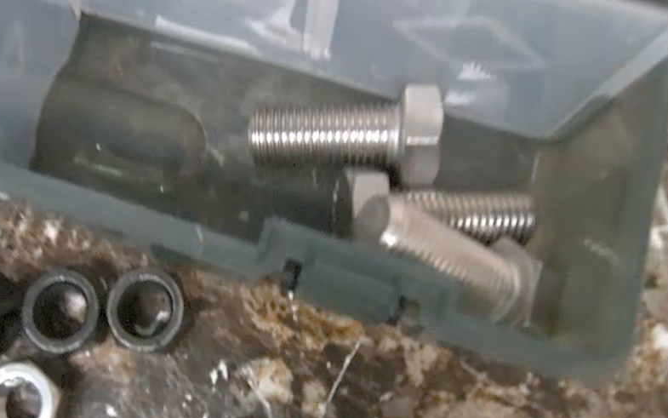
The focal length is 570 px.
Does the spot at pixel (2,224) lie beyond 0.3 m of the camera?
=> no
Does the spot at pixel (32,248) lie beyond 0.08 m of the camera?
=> yes
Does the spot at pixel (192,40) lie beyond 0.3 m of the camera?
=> no
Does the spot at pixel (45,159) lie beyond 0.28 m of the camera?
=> no
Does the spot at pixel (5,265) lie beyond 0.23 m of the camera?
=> no
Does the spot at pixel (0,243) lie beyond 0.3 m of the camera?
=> no
